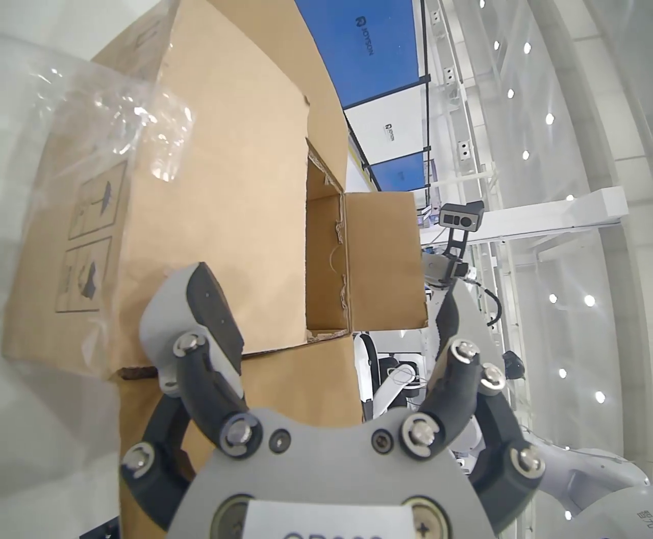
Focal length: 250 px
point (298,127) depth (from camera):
0.25 m
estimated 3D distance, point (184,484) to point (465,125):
6.65 m
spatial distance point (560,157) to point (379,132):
3.72 m
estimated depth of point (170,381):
0.08 m
